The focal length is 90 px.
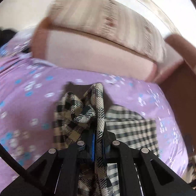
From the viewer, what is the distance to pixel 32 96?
25.1cm

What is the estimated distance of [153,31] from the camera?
42.5cm

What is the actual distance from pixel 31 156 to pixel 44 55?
39.4 cm

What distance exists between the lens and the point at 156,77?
650 millimetres

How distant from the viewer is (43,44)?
30.3cm

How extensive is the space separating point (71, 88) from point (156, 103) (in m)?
0.498

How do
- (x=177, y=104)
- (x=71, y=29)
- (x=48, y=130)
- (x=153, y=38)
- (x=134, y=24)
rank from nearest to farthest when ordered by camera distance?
(x=48, y=130), (x=71, y=29), (x=134, y=24), (x=153, y=38), (x=177, y=104)

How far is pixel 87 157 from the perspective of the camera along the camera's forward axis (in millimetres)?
64

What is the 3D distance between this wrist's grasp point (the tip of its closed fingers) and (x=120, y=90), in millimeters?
331

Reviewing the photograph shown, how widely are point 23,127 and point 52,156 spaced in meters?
0.220

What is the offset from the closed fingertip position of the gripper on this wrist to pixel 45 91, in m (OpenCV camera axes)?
(-0.180, -0.063, 0.155)

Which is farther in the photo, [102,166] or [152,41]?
[152,41]

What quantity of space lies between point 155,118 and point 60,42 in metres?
0.583

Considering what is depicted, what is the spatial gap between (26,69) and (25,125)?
246 millimetres

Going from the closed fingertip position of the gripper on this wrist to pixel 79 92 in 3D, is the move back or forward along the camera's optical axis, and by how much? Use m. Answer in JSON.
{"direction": "forward", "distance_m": 0.202}

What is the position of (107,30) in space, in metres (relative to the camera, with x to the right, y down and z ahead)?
(0.040, -0.290, 0.319)

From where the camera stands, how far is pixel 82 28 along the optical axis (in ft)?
0.977

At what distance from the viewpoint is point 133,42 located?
0.384m

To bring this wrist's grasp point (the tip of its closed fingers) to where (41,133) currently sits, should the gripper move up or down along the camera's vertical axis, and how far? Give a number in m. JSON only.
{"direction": "down", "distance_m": 0.057}

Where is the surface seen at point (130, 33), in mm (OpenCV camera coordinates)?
(163, -327, 360)

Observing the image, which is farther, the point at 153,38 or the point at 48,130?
the point at 153,38

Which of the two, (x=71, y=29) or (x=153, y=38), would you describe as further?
(x=153, y=38)

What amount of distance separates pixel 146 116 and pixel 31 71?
55.5 centimetres

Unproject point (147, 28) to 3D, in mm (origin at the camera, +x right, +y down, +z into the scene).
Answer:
(309, -442, 401)

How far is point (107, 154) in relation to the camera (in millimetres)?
66

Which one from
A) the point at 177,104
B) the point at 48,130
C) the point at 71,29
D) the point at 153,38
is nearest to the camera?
the point at 48,130

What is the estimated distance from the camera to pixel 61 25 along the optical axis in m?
0.270
